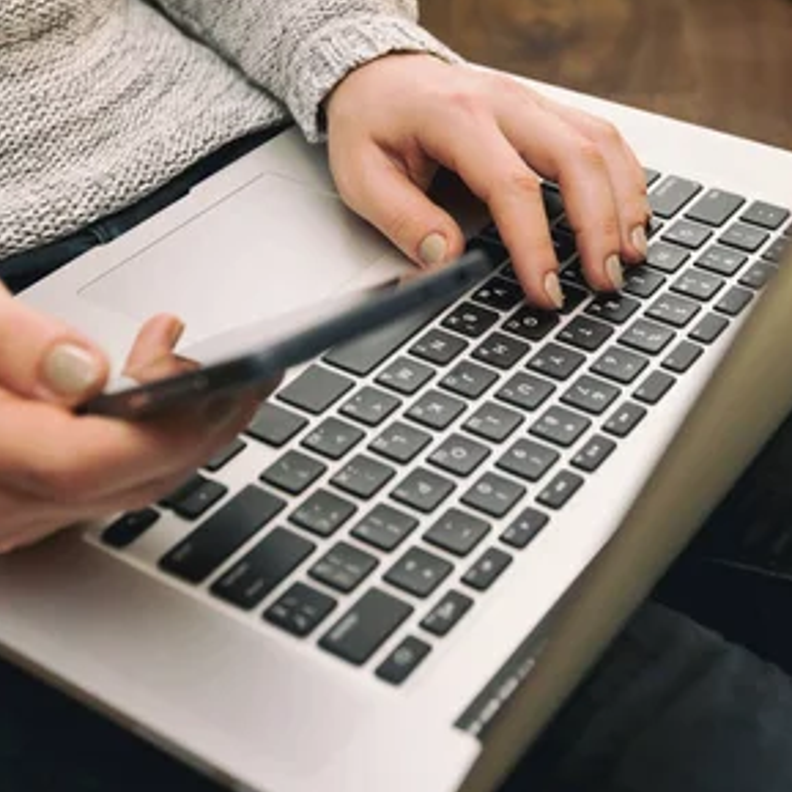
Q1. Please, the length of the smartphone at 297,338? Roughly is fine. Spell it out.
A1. eleven centimetres

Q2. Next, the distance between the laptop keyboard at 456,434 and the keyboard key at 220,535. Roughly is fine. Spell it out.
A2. nine centimetres

